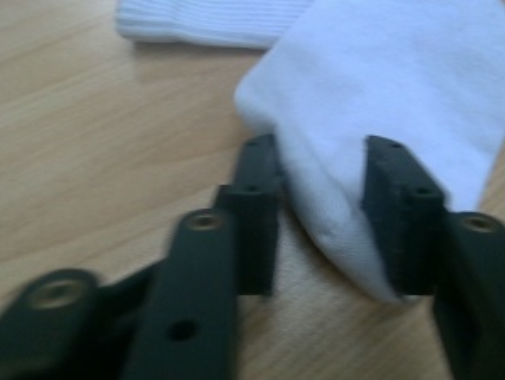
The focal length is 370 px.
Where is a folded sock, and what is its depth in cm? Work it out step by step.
Pixel: (395, 100)
Endpoints: (298, 19), (483, 188)
Apparent size = √((483 - 298)² + (188 - 19)²) = 251 px
Actual size ≈ 8.4 cm
Distance = focal length × actual size / apparent size = 370 × 8.4 / 251 = 12.4 cm
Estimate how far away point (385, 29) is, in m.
0.131
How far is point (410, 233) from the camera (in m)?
0.075
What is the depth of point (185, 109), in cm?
12.4
